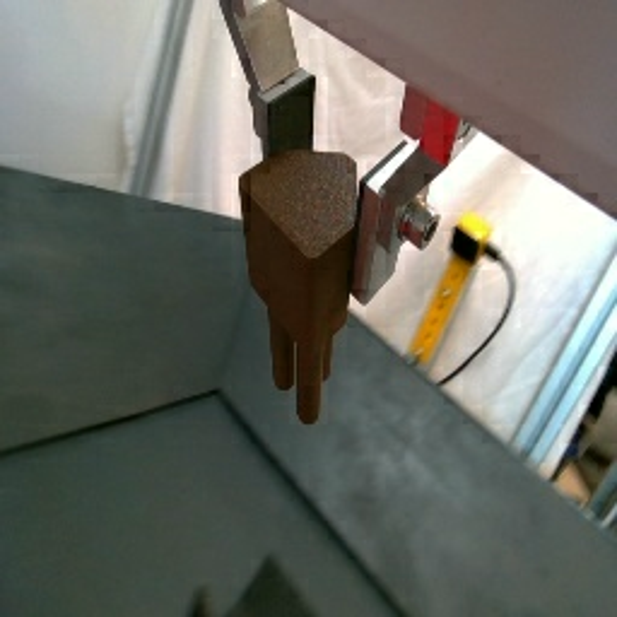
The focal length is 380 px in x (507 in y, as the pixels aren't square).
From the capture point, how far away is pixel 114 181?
969 millimetres

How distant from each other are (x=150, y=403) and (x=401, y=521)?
12.66 inches

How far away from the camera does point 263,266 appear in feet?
0.435

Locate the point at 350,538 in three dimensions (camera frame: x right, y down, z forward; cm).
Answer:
(5.9, 20.2, 44.5)

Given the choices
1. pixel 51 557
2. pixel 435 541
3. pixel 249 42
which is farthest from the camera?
pixel 435 541

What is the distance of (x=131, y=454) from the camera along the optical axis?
409 mm

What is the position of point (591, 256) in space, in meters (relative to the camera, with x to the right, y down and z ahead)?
(0.389, -0.055, 0.501)

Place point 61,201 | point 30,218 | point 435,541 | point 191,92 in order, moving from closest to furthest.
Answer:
point 30,218 < point 61,201 < point 435,541 < point 191,92

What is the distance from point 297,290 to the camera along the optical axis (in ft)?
0.400

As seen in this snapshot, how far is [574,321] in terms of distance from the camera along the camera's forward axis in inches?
20.04

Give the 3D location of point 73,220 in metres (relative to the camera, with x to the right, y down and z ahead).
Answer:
(-0.252, -0.075, 0.414)

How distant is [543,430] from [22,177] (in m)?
0.664

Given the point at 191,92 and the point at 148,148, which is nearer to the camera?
the point at 191,92

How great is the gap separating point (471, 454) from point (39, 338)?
500 mm

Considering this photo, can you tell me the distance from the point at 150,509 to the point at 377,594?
0.258 metres

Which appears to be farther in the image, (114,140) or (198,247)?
(114,140)

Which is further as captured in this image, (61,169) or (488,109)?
(61,169)

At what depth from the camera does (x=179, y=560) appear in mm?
347

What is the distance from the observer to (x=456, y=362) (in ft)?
1.979

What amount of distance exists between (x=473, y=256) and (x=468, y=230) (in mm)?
32

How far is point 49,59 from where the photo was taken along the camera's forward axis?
804mm

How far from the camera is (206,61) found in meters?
0.860
